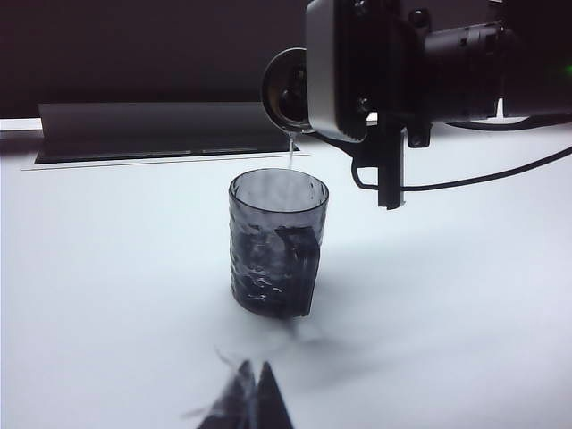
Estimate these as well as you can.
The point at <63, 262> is zero centimetres above the table.
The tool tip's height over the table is fifteen centimetres.
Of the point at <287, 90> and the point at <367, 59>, the point at <287, 90> is lower.
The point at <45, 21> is sixteen centimetres above the table.
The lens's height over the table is twenty-three centimetres.
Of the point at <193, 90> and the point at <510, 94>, the point at <510, 94> is higher.
